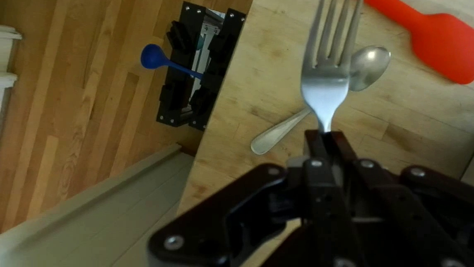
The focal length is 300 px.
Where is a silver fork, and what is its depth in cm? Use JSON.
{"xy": [324, 86], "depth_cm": 17.3}
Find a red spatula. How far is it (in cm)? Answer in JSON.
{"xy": [451, 47], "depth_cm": 33.2}
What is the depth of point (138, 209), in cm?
86.7
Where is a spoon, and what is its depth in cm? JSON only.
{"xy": [370, 59], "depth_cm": 33.0}
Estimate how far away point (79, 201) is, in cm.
76.5
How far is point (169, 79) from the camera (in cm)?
104.6
